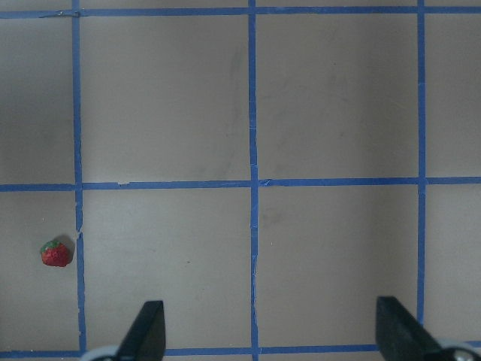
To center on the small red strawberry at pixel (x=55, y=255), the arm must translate left.
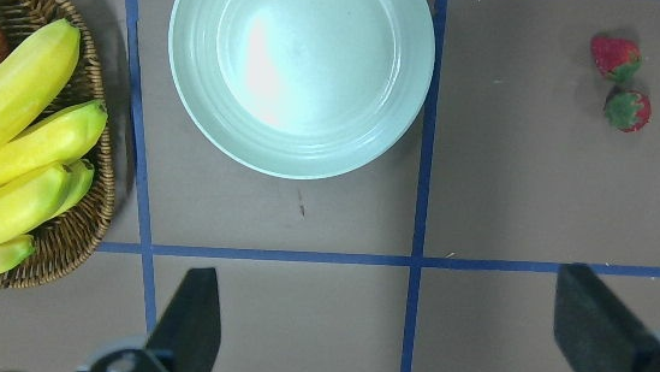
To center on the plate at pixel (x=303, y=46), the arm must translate left.
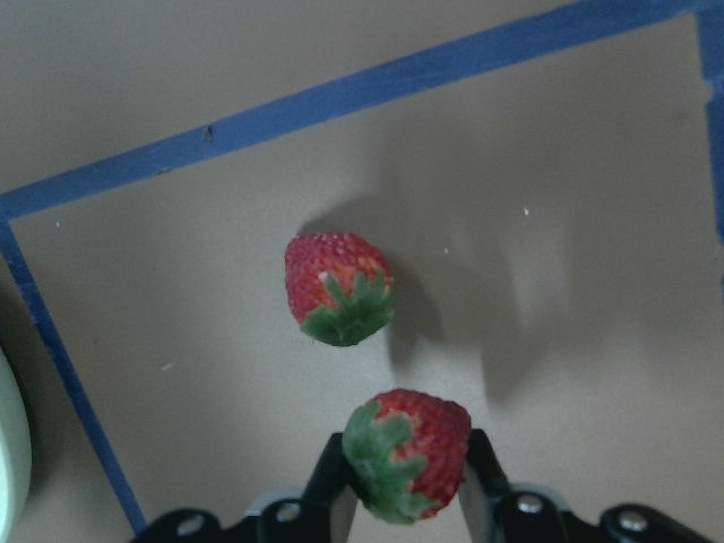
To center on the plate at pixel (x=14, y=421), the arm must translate left.
